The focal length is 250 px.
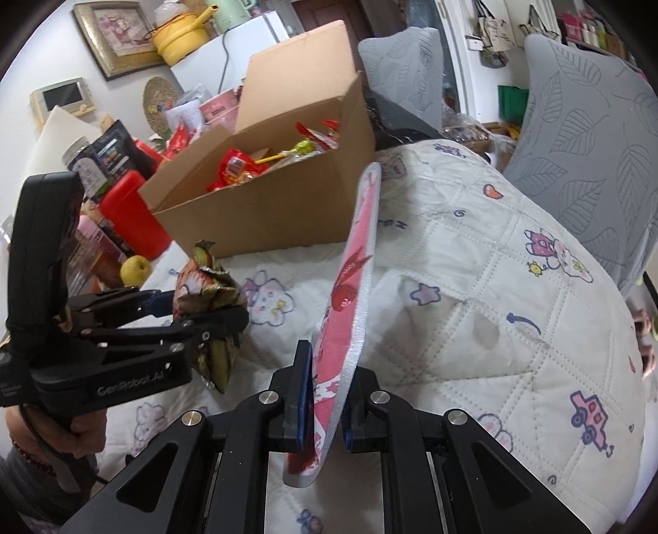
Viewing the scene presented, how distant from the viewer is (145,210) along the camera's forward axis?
33.5 centimetres

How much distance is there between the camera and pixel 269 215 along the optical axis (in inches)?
8.30

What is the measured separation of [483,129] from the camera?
1222 mm

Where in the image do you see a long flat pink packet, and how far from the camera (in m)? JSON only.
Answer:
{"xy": [353, 279], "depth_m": 0.094}

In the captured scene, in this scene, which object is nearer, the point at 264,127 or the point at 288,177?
the point at 288,177

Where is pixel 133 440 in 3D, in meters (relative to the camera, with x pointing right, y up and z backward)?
(-0.190, -0.161, -0.161)

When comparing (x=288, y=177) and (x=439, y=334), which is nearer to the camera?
(x=439, y=334)

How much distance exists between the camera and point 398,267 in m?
0.186

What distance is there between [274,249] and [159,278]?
0.643 ft

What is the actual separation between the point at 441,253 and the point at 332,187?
9.7cm

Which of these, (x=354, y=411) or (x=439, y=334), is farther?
(x=439, y=334)

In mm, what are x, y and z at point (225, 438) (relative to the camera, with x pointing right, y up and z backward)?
(-30, -48, -61)

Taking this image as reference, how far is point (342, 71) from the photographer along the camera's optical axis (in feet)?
0.986

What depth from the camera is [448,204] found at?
0.205 metres

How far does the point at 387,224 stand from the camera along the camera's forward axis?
0.216 m

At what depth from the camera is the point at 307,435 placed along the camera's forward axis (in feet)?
0.240

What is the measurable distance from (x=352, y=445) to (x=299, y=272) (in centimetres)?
16.6

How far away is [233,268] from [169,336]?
161mm
